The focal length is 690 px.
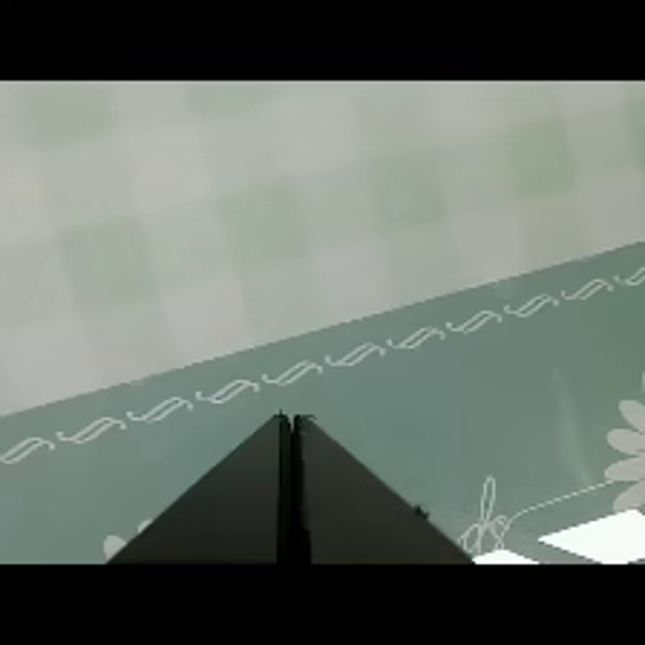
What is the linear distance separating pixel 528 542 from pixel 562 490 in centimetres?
3.6

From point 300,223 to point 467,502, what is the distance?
0.590ft

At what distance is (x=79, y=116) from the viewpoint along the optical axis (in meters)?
0.326

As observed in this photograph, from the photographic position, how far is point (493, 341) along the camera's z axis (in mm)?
380

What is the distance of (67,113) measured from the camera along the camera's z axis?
325mm

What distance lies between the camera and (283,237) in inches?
13.83

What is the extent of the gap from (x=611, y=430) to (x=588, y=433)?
15 millimetres

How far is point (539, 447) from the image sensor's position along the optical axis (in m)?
0.391

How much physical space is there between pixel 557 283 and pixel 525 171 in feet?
0.211

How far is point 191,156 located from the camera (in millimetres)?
338

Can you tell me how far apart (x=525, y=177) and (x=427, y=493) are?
7.12 inches

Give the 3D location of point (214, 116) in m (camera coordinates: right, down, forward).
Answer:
(-0.042, -0.107, 0.339)

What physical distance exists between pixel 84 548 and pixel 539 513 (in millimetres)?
249

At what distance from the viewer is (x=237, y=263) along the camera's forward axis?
1.140 ft

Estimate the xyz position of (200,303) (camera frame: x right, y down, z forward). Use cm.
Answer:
(-5.0, -1.5, 34.6)

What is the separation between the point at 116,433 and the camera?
0.343 metres

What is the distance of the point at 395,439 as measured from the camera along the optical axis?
373 millimetres

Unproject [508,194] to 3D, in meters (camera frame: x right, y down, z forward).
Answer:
(0.112, -0.075, 0.374)
